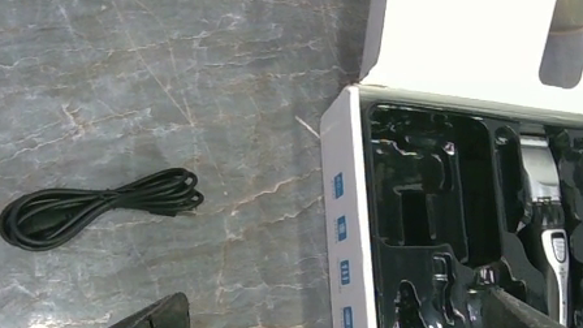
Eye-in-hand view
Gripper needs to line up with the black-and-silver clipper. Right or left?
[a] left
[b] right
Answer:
b
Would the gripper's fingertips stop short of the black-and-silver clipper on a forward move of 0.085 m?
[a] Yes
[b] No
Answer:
a
